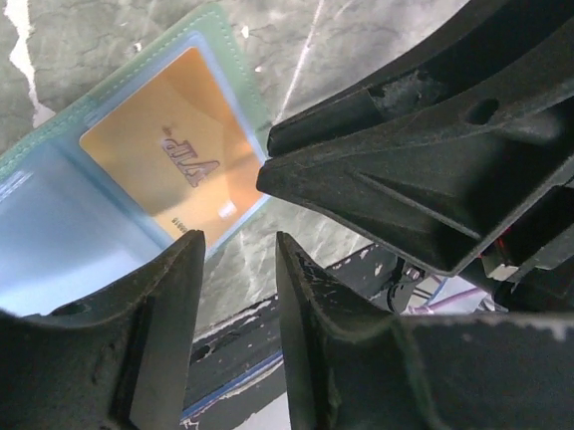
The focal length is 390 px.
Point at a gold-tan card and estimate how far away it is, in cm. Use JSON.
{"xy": [173, 146], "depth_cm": 15.7}
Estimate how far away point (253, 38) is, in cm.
16.7
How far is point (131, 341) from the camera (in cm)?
6.5
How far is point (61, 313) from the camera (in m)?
0.07
